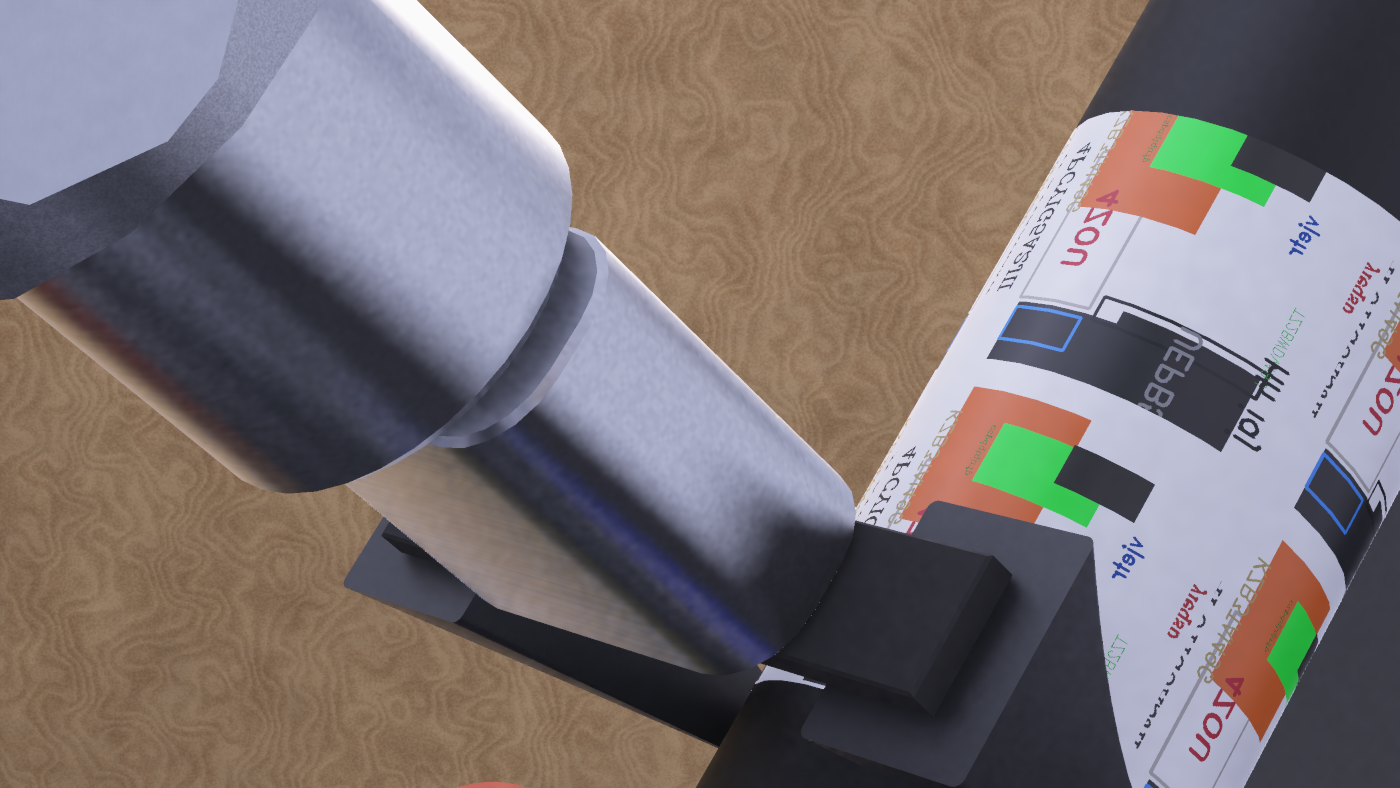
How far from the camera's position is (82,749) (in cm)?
125.4

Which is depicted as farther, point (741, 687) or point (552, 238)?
point (741, 687)

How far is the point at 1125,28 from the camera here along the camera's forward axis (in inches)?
45.62

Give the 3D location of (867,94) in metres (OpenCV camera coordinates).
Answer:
(0.058, -0.104, 1.164)

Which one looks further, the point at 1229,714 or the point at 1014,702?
the point at 1229,714

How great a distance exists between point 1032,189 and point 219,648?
0.344 meters

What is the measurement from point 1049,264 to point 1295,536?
5.9 cm

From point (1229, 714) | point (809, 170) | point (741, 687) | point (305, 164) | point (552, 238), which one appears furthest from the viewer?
point (809, 170)

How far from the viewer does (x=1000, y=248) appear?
118.9cm

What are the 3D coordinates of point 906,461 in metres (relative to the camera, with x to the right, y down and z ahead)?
(0.033, 0.011, 0.532)

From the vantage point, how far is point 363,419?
16.41 inches

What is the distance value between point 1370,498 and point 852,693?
120mm

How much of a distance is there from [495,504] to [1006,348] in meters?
0.122

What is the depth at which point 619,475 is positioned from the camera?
0.429 metres

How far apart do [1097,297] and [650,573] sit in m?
0.116

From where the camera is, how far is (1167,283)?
523 millimetres

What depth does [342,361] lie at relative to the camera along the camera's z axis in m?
0.410

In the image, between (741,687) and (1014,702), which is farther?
(741,687)

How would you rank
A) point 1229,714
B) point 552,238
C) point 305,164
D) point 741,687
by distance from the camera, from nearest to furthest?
point 305,164, point 552,238, point 1229,714, point 741,687

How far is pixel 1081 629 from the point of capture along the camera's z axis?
451 mm

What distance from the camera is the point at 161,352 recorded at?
16.06 inches

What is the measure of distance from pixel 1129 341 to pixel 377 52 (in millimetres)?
161

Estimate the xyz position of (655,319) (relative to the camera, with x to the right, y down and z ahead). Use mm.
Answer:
(-6, -10, 431)
